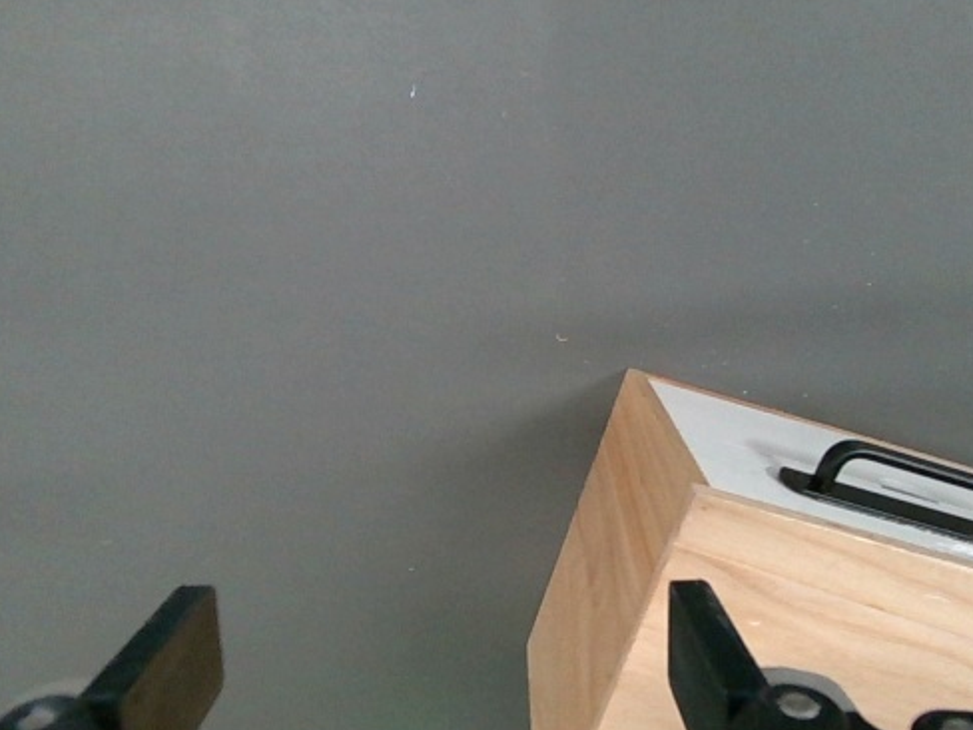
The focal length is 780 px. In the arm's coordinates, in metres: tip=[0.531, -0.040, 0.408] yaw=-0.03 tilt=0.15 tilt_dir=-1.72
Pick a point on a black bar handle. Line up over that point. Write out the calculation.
Black bar handle: at (840, 453)
Spot straight below the gripper: (490, 294)
Offset right in the picture ≈ 0.197 m
Offset up in the picture ≈ -0.065 m
Picture right, in the arm's axes = (cos(yaw), sin(yaw)) = (cos(-0.03), sin(-0.03)) = (1.000, -0.030)
Picture up, in the arm's axes = (-sin(yaw), cos(yaw)) = (0.030, 1.000)
Move = offset right * picture right + offset up * picture up = 0.197 * (1.000, -0.030) + (-0.065) * (0.030, 1.000) = (0.195, -0.071) m
New position = tip + move = (0.531, -0.040) + (0.195, -0.071) = (0.726, -0.111) m
Length of the move = sqrt(0.195^2 + (-0.071)^2) = 0.208 m
Lined up before the move (within 0.02 m)? 0.208 >= 0.02, so no
